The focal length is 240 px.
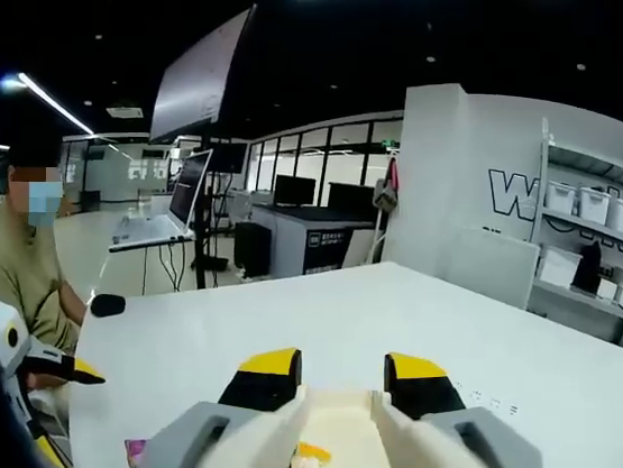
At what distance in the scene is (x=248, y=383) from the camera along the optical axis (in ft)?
0.226

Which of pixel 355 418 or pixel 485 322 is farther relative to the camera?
pixel 485 322

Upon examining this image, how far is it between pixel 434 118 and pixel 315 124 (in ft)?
9.227

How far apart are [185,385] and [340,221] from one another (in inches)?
88.86

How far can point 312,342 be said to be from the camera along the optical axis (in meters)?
0.436

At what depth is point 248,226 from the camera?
265.6 centimetres

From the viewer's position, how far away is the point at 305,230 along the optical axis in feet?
7.326

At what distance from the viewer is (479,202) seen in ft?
6.618

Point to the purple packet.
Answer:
(135, 448)

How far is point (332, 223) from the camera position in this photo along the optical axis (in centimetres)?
239.7

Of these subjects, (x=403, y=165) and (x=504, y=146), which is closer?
(x=504, y=146)

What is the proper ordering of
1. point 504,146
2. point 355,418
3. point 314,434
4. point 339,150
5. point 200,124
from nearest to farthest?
1. point 314,434
2. point 355,418
3. point 200,124
4. point 504,146
5. point 339,150

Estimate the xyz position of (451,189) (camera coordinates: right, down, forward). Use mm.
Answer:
(1444, -490, 2134)

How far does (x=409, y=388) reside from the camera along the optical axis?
67 mm

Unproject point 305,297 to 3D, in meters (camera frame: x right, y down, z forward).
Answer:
(-0.017, 0.174, 0.632)

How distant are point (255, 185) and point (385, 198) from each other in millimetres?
3818

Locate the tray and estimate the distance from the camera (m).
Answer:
(349, 441), 0.207 m

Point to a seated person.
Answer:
[16,267]

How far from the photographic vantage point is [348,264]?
8.516ft

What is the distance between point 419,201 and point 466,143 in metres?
0.899
